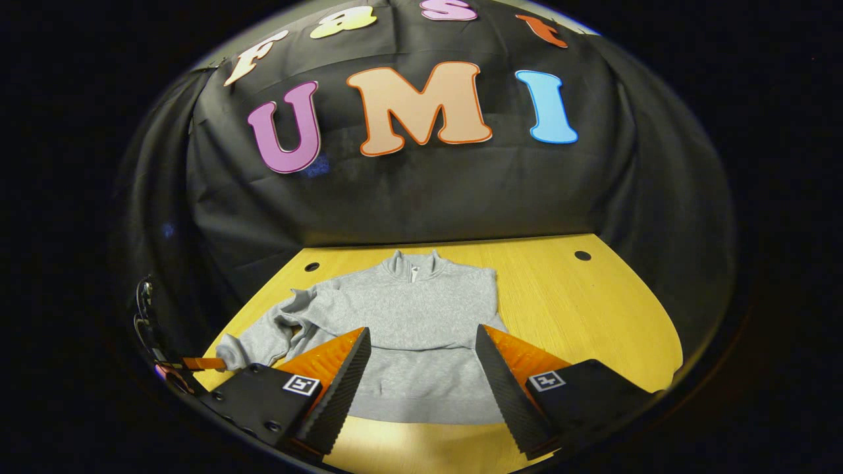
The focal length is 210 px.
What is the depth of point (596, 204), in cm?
54.5
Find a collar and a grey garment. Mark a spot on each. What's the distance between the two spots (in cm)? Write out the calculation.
Collar: pixel (429, 262), depth: about 54.3 cm
Grey garment: pixel (423, 298), depth: about 42.8 cm
Gap in the image plane: about 7.7 cm
Depth gap = 54.3 - 42.8 = 11.5 cm
Total distance = sqrt(gap in the image plane^2 + depth gap^2) = sqrt(7.7^2 + 11.5^2) = 13.8 cm
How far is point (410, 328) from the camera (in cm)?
35.6
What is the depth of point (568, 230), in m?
0.591
